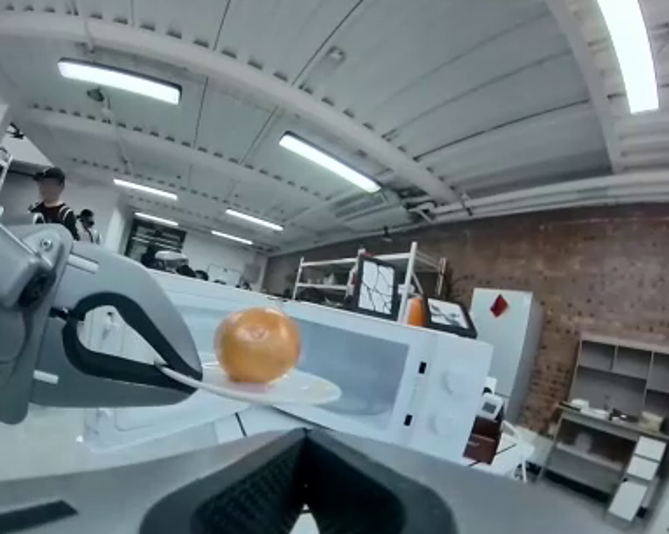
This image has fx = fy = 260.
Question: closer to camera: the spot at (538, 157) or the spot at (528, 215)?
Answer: The spot at (538, 157).

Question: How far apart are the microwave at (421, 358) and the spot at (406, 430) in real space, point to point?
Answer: Roughly 5.4 inches.

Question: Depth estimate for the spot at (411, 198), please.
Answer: Roughly 132.8 inches.

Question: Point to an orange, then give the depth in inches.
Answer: (259, 348), 6.3 inches

